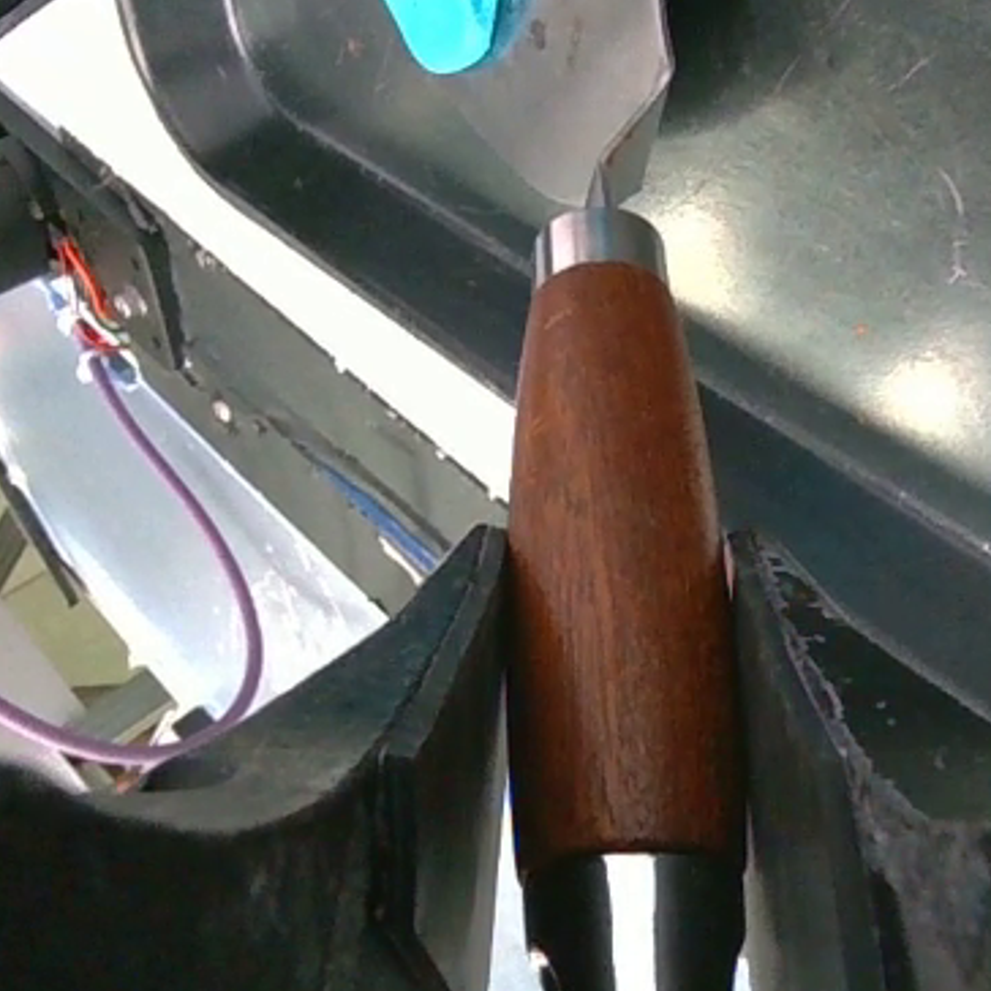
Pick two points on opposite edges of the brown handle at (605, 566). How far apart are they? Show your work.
Physical span ~ 2.2 cm
Opposite edges: (515, 572), (719, 559)
Span in the image = sqrt((719 - 515)**2 + (572 - 559)**2) = 204 px
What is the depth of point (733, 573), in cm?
12.4
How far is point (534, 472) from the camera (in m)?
0.136
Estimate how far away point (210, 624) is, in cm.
69.1
